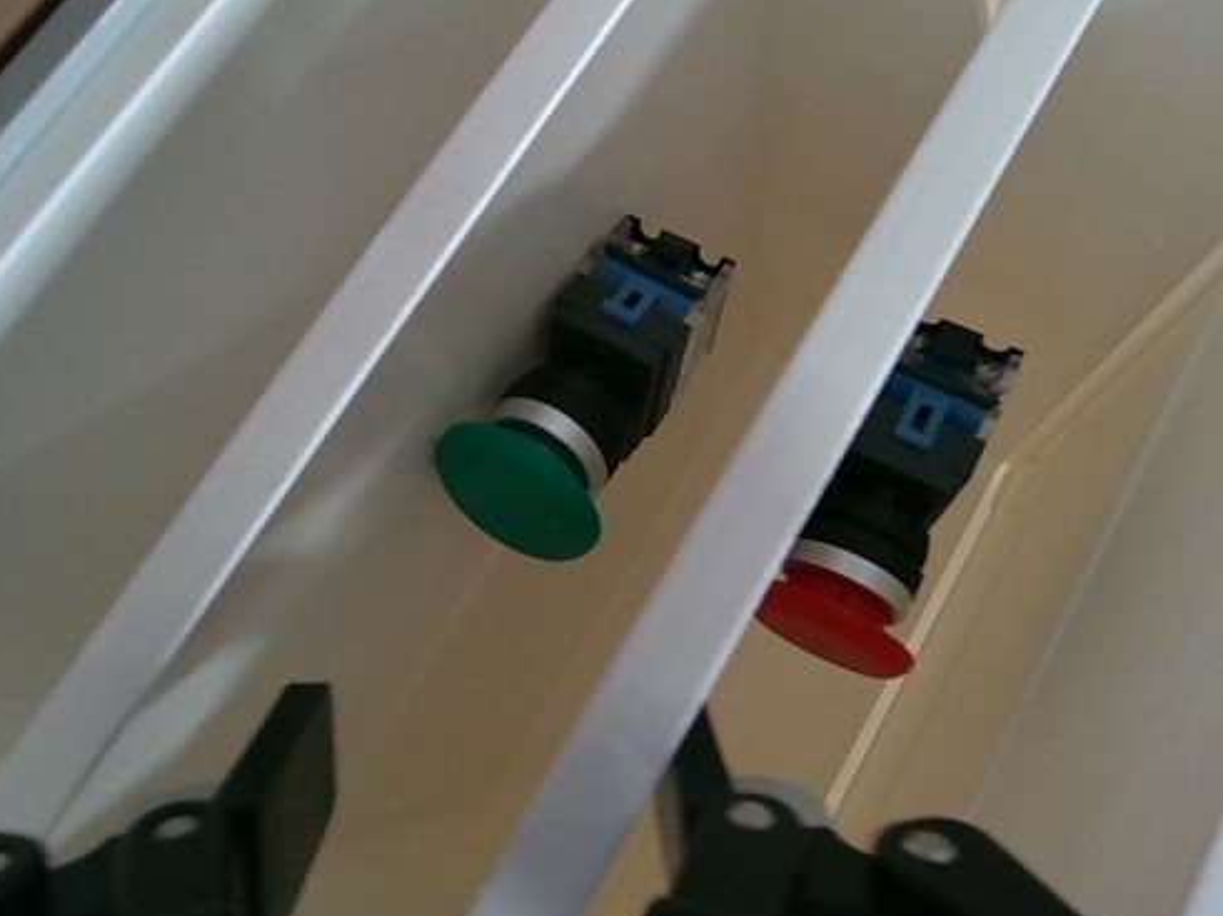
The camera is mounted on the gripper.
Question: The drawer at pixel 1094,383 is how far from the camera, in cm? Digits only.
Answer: 30.7

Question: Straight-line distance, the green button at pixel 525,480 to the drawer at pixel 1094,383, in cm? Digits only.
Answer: 21.2

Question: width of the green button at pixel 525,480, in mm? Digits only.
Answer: 38

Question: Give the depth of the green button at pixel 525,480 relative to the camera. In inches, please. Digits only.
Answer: 7.7

